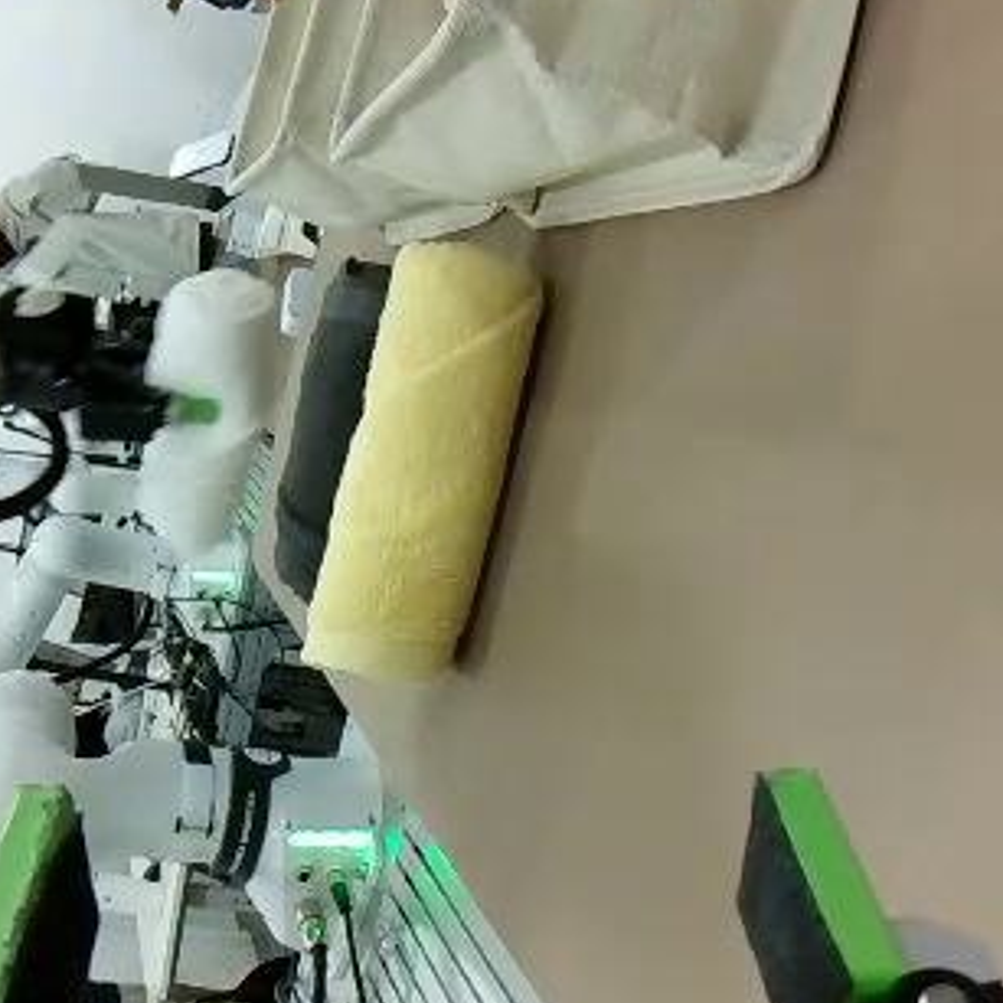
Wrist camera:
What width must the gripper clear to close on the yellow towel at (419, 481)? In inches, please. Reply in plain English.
The real-world width of the yellow towel at (419, 481) is close to 2.9 inches.
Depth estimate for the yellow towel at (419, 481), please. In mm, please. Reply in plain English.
In camera coordinates, the yellow towel at (419, 481) has a depth of 556 millimeters.
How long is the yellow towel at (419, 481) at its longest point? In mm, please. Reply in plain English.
The maximum extent of the yellow towel at (419, 481) is roughly 211 millimeters.
